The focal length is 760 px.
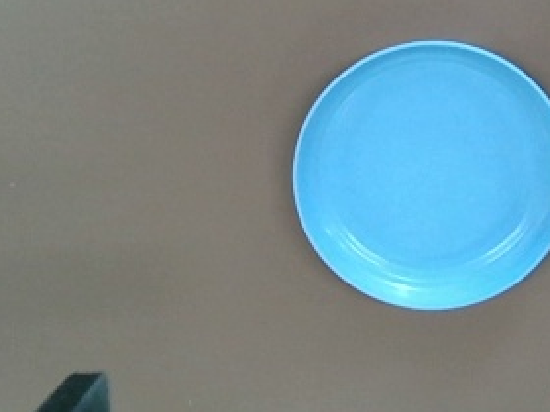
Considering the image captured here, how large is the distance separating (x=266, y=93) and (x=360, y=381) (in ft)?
0.790

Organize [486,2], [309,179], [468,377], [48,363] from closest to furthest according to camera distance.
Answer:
[486,2] → [309,179] → [468,377] → [48,363]

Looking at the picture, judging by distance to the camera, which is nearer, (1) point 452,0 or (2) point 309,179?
(1) point 452,0

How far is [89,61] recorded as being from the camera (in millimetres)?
569

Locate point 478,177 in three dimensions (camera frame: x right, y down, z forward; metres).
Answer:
(0.148, -0.020, 0.543)

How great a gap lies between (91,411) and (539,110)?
0.433m

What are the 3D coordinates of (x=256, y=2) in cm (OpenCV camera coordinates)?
(-1.3, -14.4, 53.5)

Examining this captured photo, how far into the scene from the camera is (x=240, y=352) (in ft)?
2.048

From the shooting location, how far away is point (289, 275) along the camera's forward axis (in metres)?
0.597

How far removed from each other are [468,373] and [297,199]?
19.8 centimetres

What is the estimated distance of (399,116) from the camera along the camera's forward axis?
0.539 meters

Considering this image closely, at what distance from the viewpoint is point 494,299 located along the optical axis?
576mm

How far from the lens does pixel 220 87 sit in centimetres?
55.9

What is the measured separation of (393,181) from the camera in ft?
1.820

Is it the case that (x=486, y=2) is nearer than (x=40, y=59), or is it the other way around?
(x=486, y=2)

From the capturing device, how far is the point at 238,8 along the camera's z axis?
1.766 feet

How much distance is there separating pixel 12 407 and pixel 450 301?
367 millimetres

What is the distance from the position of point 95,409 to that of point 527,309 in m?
0.478

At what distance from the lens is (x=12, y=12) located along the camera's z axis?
567 mm

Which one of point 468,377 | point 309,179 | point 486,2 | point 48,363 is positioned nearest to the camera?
point 486,2

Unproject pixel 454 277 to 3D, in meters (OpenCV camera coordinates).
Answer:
(0.135, 0.054, 0.565)

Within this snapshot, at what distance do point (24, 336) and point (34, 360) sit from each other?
2.1cm
